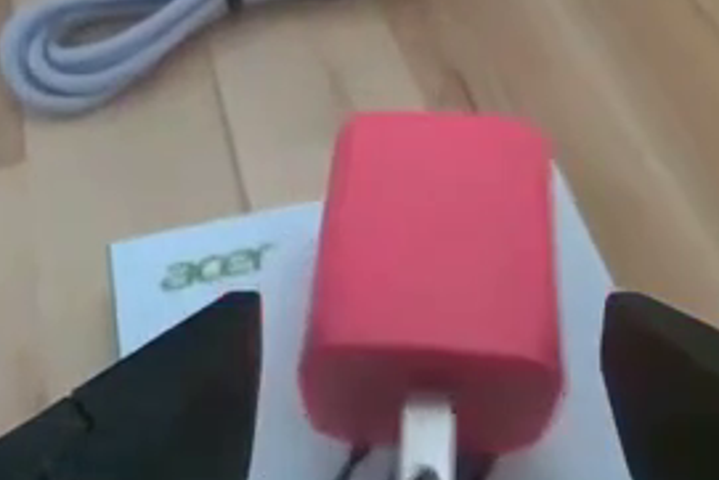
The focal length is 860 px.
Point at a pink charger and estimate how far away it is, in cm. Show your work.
Location: (431, 372)
Edges: (309, 331), (555, 331)
Span in pixels = 555 - 309 = 246 px
Physical span: about 3.1 cm
Distance from the camera = focal length * physical span / span in pixels = 860 * 3.1 / 246 = 10.8 cm
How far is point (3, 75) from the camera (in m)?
0.199
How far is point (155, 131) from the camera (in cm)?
18.9
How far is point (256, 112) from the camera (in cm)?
19.3
